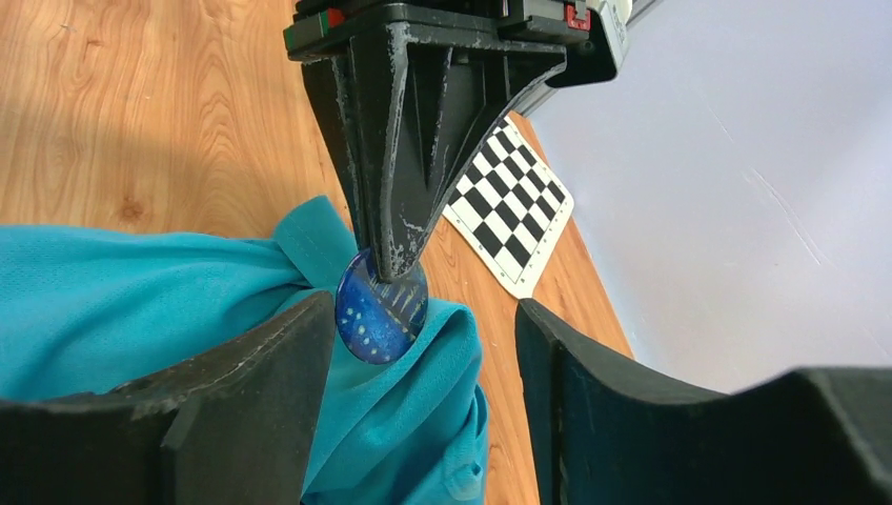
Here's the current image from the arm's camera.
- For alignment with the garment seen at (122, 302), is a rightward move of the end effector required? Yes or no?
- no
- how much further forward from the gripper tips to the garment
Give it in inches. No need to be exact. Reply in plain English.
- 1 inch more.
